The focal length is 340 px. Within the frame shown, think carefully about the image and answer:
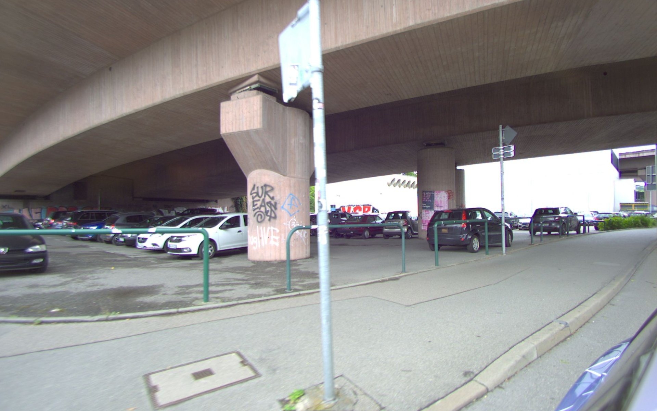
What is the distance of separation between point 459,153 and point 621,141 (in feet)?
30.7

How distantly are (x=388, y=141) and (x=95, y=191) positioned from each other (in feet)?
112

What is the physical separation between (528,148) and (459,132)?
7.15 m

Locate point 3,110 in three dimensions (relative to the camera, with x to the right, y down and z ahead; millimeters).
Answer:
(-15844, -4330, 16767)

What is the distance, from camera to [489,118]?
16790 millimetres

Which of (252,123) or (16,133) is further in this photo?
(16,133)

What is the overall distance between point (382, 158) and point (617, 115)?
11.9m

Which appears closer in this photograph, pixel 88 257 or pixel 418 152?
pixel 88 257

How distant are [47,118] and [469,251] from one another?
62.2ft

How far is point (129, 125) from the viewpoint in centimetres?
1323

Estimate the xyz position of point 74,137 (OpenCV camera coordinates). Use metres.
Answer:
(-10.60, -2.62, 14.44)

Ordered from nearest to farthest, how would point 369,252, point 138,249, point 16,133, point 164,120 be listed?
point 369,252 → point 164,120 → point 138,249 → point 16,133

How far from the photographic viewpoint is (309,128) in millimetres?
11027

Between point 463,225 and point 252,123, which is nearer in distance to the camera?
point 252,123

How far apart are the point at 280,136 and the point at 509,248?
27.0 feet

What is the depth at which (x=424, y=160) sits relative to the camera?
1805 centimetres

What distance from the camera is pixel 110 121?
12723mm

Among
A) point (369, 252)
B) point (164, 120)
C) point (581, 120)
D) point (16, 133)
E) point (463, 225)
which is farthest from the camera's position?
point (16, 133)

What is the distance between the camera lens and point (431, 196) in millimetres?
17735

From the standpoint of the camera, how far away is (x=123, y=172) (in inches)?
1421

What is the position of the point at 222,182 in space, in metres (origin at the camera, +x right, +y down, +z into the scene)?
(-8.94, -1.64, 30.07)

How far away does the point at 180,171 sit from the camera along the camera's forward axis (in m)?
29.8

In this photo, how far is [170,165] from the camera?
103 feet
